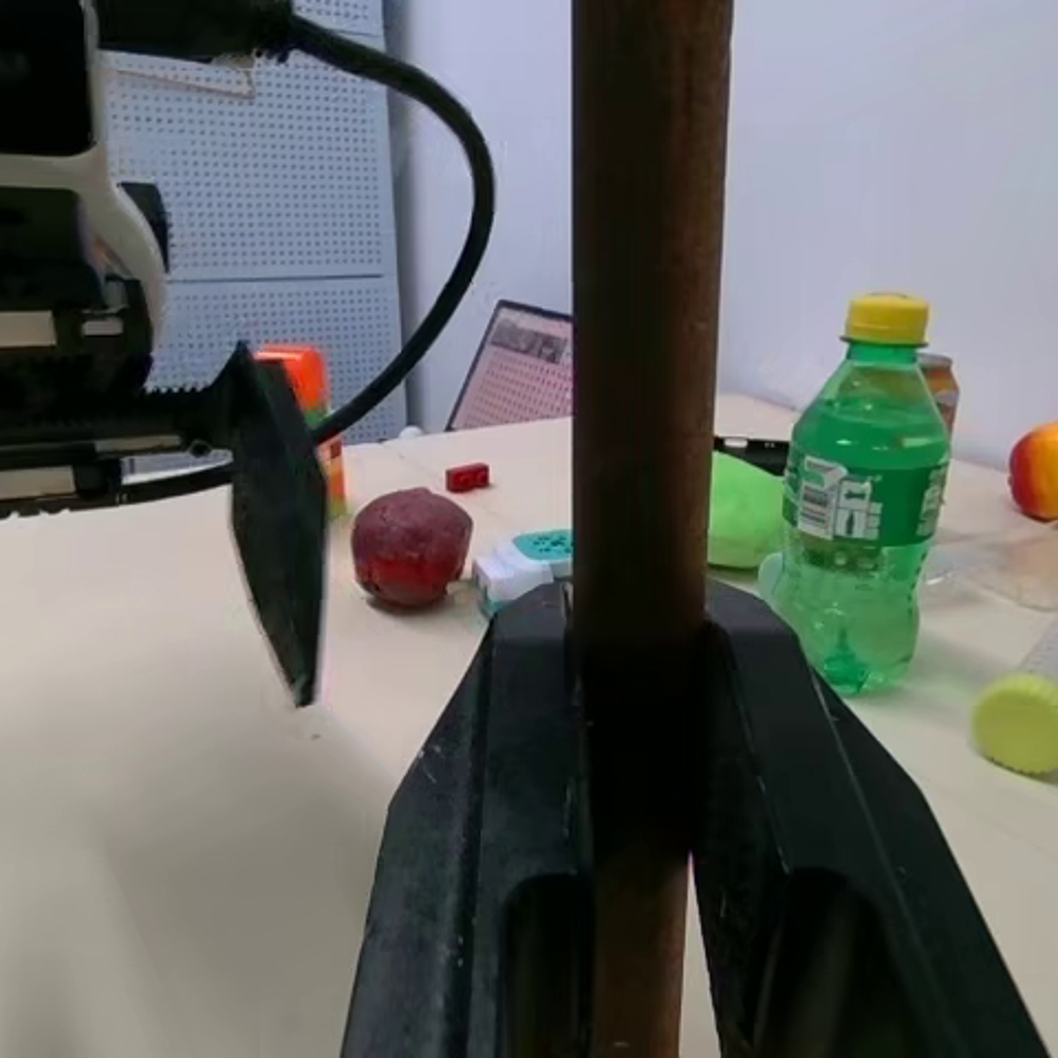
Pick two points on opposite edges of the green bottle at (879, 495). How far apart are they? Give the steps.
Actual span: about 5.8 cm
Edge pixels: (788, 480), (940, 505)
Span in pixels = sqrt((940 - 788)^2 + (505 - 480)^2) = 154 px
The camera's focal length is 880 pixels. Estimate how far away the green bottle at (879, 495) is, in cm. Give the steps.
Distance from the camera = focal length * actual span / span in pixels = 880 * 5.8 / 154 = 33.1 cm
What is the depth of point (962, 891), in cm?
6.0
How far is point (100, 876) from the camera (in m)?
0.258
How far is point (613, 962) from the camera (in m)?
0.087
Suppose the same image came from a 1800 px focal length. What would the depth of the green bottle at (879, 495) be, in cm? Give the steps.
Distance from the camera = focal length * actual span / span in pixels = 1800 * 5.8 / 154 = 67.8 cm
